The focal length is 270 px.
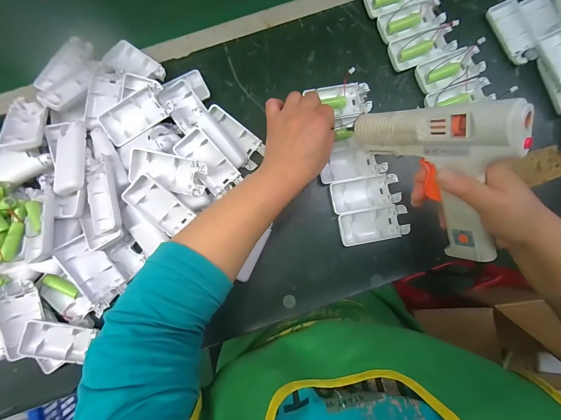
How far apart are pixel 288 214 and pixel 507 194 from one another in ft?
0.792

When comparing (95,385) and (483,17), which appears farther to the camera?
(483,17)

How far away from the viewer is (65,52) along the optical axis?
0.405 metres

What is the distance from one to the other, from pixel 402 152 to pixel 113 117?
367 millimetres

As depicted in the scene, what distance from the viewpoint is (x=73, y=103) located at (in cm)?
37.2

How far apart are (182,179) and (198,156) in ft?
0.122

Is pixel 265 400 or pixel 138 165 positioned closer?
pixel 265 400

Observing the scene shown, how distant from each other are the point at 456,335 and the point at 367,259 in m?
0.338

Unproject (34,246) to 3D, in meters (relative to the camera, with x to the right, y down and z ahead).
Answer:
(-0.297, 0.044, 0.330)

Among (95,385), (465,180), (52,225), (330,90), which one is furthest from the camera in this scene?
(330,90)

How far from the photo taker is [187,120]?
1.209 feet

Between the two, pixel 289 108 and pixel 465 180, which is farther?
pixel 289 108

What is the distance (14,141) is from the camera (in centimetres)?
34.4

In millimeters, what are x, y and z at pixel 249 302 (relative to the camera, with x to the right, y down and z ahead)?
(-43, 130, 384)

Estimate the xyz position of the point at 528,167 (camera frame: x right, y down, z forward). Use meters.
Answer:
(0.362, -0.061, 0.399)

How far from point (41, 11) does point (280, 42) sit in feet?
1.347

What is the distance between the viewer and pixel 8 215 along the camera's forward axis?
1.136ft

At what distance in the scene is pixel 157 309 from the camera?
24.8 cm

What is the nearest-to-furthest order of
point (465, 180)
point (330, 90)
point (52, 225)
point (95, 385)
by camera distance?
point (95, 385) → point (465, 180) → point (52, 225) → point (330, 90)

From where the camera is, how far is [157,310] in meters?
0.247

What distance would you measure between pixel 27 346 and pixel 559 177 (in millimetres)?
768

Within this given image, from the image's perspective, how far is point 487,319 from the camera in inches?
19.93

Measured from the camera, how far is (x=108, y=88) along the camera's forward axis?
38.2 centimetres
